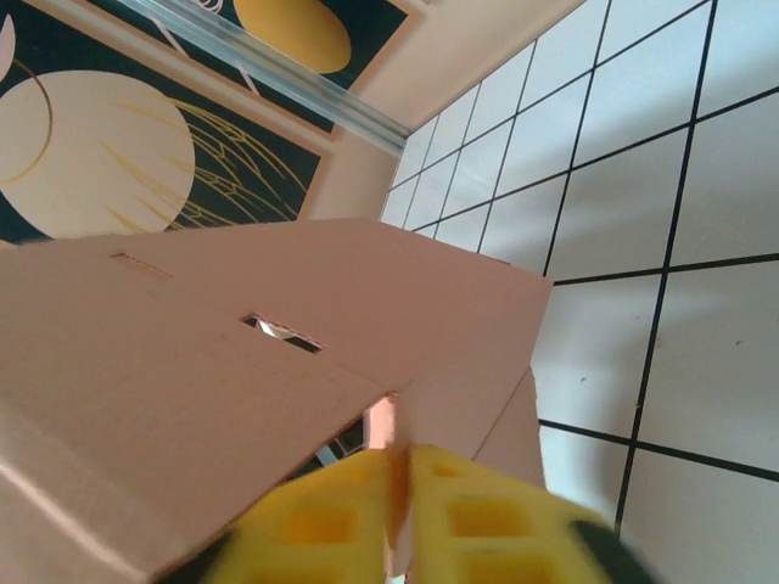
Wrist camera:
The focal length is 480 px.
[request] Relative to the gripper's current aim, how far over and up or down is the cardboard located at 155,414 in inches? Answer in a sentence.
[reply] Shift 1.5 inches left and 1.0 inches up.
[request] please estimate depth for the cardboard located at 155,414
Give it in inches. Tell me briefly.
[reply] Estimated at 2.8 inches.
